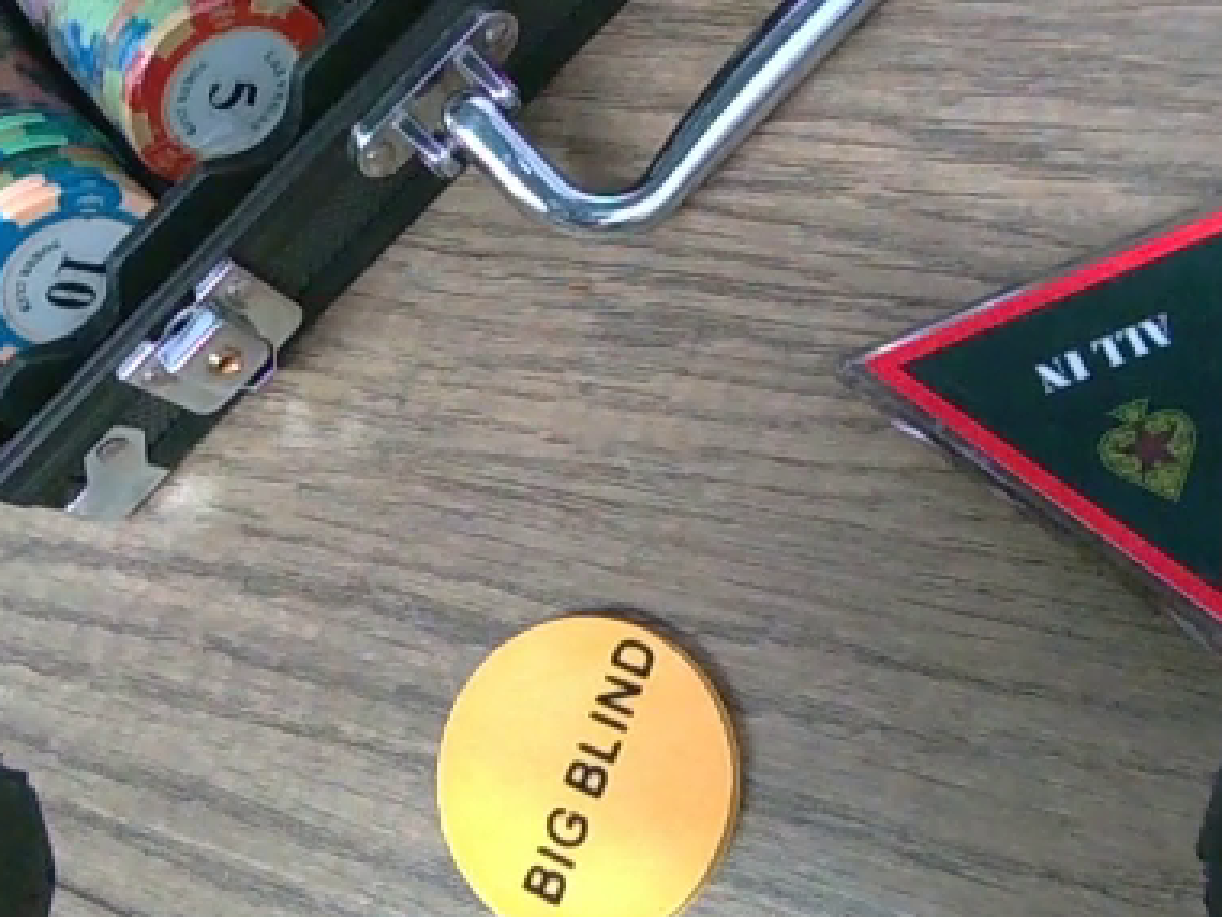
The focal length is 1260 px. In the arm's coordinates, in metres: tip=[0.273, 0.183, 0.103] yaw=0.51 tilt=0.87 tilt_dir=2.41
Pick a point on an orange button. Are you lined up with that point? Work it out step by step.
Orange button: pixel (590, 741)
Going straight down, the gripper lands at: (850, 852)
Offset right in the picture ≈ -0.037 m
Offset up in the picture ≈ 0.016 m
Picture right, in the arm's axes = (cos(yaw), sin(yaw)) = (cos(0.51), sin(0.51)) = (0.873, 0.488)
Picture up, in the arm's axes = (-sin(yaw), cos(yaw)) = (-0.488, 0.873)
Move = offset right × picture right + offset up × picture up = -0.037 × (0.873, 0.488) + 0.016 × (-0.488, 0.873) = (-0.040, -0.004) m
Goal = tip + move = (0.273, 0.183) + (-0.040, -0.004) = (0.233, 0.179) m
Distance to move = √((-0.040)² + (-0.004)²) = 0.040 m
Lined up (within 0.02 m)? 0.040 ≥ 0.02, so no
